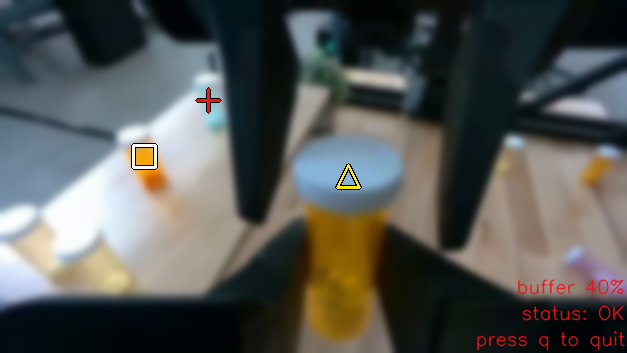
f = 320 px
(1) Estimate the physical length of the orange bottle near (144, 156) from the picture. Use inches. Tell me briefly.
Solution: 2.6 in end to end.
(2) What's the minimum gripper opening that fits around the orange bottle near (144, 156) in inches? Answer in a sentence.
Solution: It measures about 0.9 in.
